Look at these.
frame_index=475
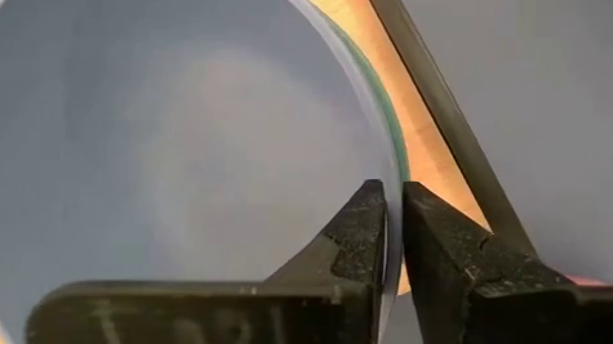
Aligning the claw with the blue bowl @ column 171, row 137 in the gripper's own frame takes 7 cm to the left and 0 cm up.
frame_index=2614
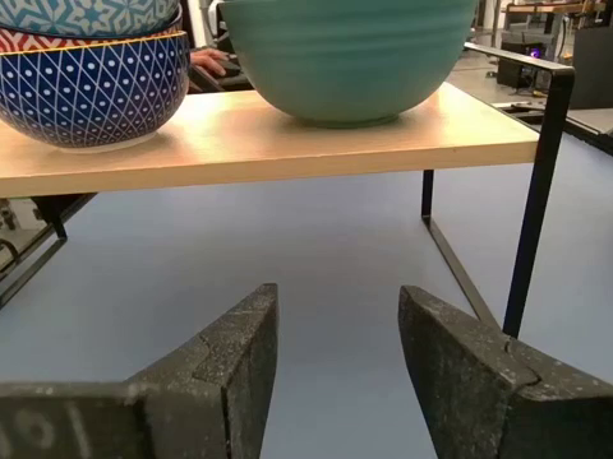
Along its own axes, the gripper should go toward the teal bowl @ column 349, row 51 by 2 cm to the right and 7 cm up.
